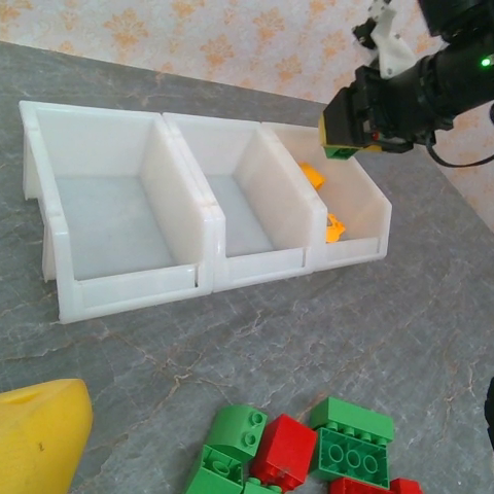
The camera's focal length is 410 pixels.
### Should a helper move the green lego seen at 236,432 left or right, as seen here, to put it in line with the gripper?
right

### In the camera frame, which vertical direction should the end effector take to avoid the green lego seen at 236,432: down or up?
up

### Is the red lego seen at 281,463 within the 40cm mark from the gripper's fingertips when measured in a straight line? (yes/no)
yes

